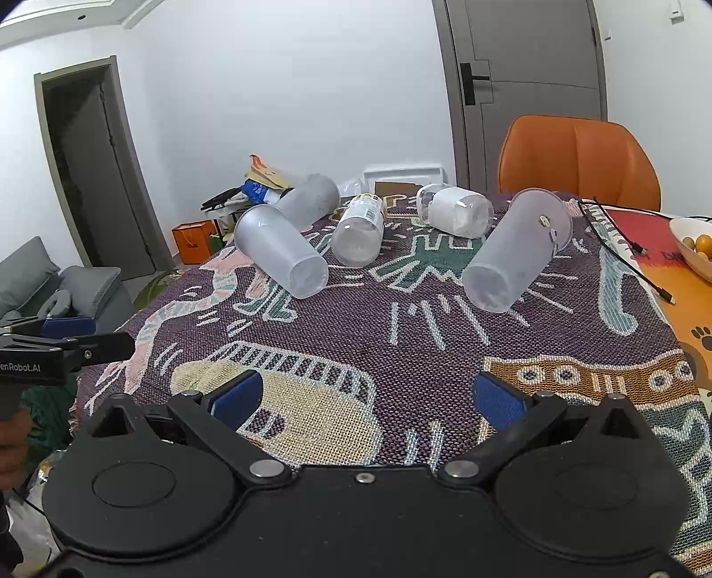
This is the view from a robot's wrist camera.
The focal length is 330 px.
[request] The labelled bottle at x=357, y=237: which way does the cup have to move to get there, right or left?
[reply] left
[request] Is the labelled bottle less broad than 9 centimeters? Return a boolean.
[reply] True
